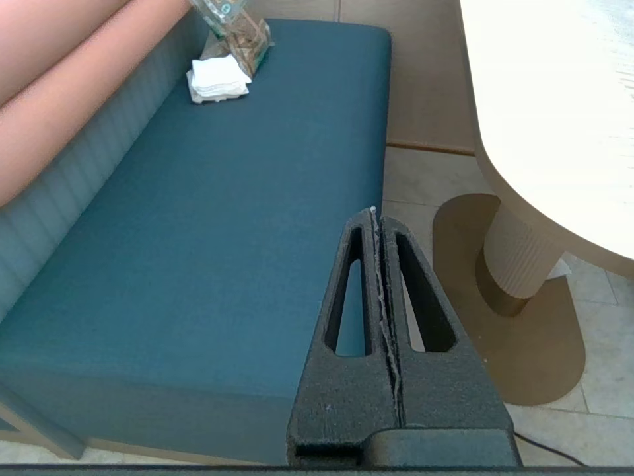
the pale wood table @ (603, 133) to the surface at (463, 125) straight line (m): 1.225
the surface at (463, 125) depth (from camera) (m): 1.595
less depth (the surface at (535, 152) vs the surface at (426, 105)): surface at (535, 152)
